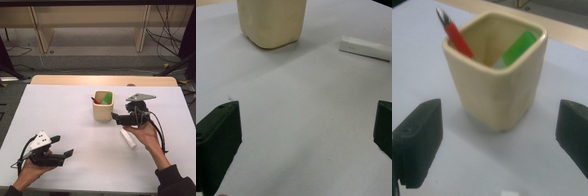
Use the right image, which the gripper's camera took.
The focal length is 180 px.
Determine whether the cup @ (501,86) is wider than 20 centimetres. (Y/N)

N

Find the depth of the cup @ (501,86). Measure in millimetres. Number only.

151

